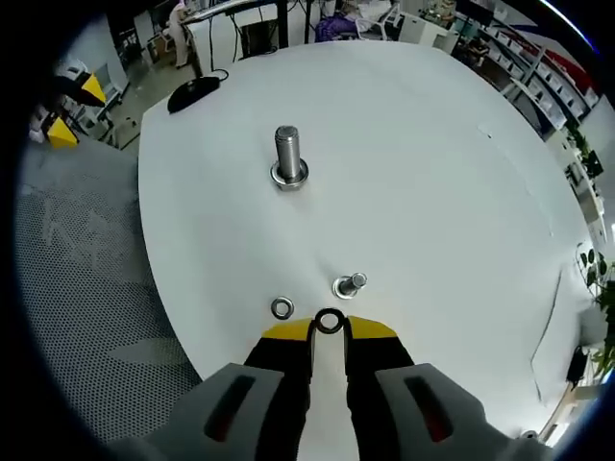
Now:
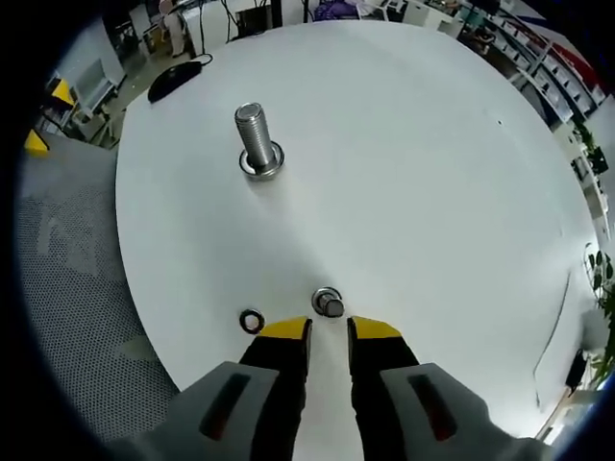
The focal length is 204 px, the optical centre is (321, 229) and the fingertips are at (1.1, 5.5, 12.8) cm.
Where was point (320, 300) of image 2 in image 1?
[343, 291]
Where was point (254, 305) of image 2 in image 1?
[284, 294]
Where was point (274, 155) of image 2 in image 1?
[300, 169]
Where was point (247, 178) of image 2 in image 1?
[276, 187]
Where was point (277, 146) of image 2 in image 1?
[303, 162]
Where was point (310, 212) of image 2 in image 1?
[331, 218]
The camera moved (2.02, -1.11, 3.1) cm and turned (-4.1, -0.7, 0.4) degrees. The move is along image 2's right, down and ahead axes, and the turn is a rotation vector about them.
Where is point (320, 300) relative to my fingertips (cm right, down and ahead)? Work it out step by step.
Match in image 1: (343, 291)
Lens distortion: small
Corrected for the turn = (343, 291) rotated by (4.1, 0.7, -0.4) degrees = (345, 275)
Disparity in x = 345 - 320 = 25 px
Pixels from centre = 345 - 321 = 24 px
Depth = (focal length * move right - pixels from centre * move ahead) / disparity = (204 * 2.02 - 24 * 3.1) / 25 = (412.08 - 74.4) / 25 = 337.68 / 25 = 13.5 cm
Right of the camera ~ -0.1 cm
Down from the camera ~ 4.9 cm
Offset = (right, down, depth) - fingertips = (-0.1, 4.9, 13.5) - (1.1, 5.5, 12.8) = (-1.2, -0.6, 0.7) cm
Would closing now pinch that exact spot? maybe
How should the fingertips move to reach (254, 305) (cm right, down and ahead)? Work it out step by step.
Match in image 1: (284, 294)
Lens distortion: too large to triangulate
Estimated depth ~ 13.9 cm
Right of the camera ~ -5.0 cm
Down from the camera ~ 5.7 cm
Offset = (right, down, depth) - fingertips = (-5.0, 5.7, 13.9) - (1.1, 5.5, 12.8) = (-6.1, 0.2, 1.1) cm
Would closing now pinch that exact spot? no
